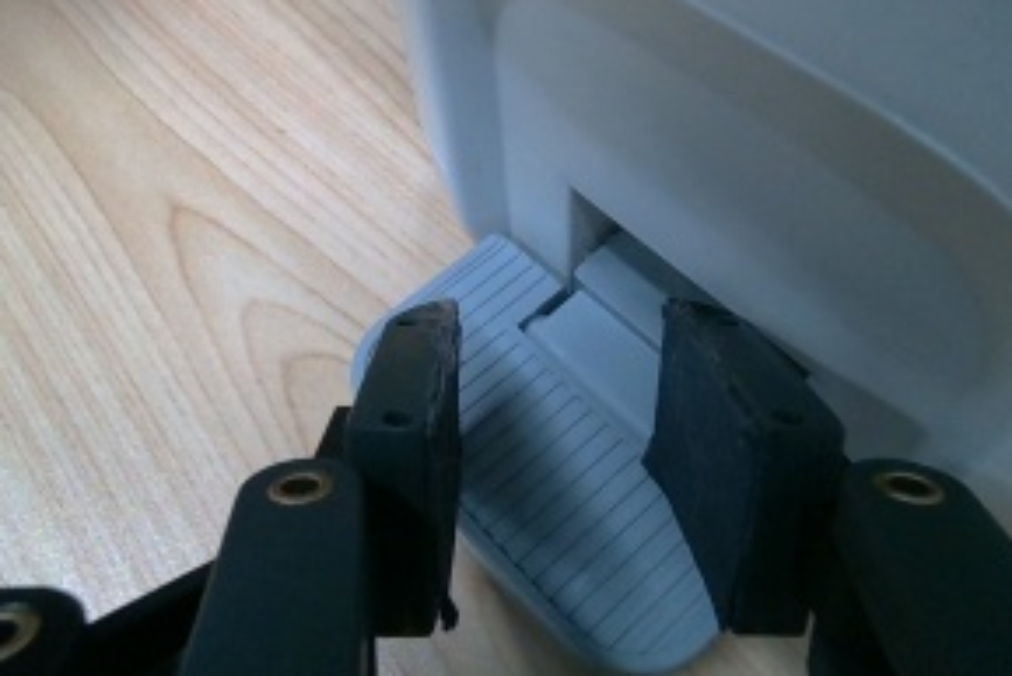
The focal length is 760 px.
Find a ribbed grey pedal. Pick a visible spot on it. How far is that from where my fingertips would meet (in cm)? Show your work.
Where the fingertips would meet: at (559, 387), depth ≈ 11.2 cm
Ribbed grey pedal: at (569, 527), depth ≈ 10.0 cm
Ahead = object depth − fingertip depth = 10.0 − 11.2 = -1.2 cm
Right of the fingertips ≈ 0.0 cm
Down from the fingertips ≈ 1.8 cm
Distance = √(ahead² + right² + down²) = √((-1.2)² + 0.0² + 1.8²) = 2.2 cm
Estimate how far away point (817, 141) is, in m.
0.061
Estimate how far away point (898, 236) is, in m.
0.062
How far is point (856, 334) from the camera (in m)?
0.075
